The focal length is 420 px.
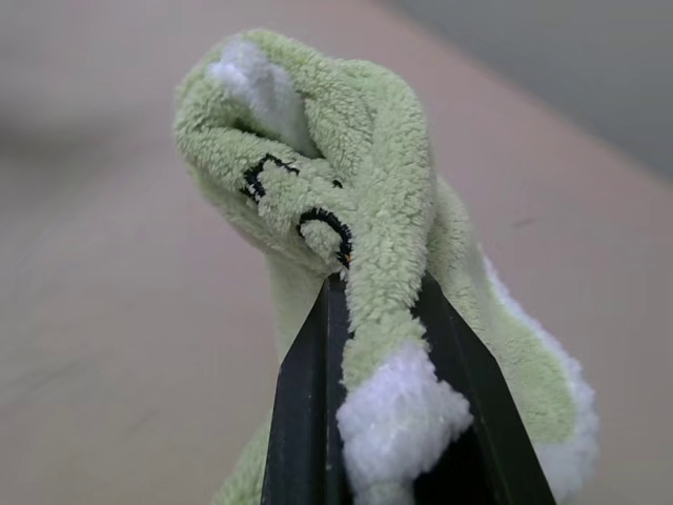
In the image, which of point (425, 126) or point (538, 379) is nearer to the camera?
point (425, 126)

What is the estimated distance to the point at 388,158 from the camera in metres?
0.08

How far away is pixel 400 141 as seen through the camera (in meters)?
0.08

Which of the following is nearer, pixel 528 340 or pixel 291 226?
pixel 291 226

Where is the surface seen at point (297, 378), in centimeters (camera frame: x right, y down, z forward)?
(-0.5, 1.9, 6.1)

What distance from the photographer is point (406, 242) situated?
0.07m

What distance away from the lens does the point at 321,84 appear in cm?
9.2

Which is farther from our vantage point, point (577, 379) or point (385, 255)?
point (577, 379)

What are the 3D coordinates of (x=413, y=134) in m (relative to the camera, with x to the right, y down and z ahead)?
(0.017, -0.024, 0.085)

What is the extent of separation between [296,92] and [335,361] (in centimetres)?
6.2

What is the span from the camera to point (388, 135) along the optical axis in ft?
0.28

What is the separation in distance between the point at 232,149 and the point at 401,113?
3.6cm

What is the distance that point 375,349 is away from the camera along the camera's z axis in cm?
6.1

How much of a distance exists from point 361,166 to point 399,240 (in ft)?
0.07

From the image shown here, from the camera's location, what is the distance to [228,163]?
8.5cm

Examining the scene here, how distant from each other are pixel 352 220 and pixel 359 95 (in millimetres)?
33

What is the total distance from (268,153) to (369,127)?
0.073 feet

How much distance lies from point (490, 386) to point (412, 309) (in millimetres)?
16

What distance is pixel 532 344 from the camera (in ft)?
0.42

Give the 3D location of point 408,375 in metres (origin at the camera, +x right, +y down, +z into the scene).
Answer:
(0.011, 0.017, 0.059)

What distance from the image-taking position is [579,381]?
4.75 inches
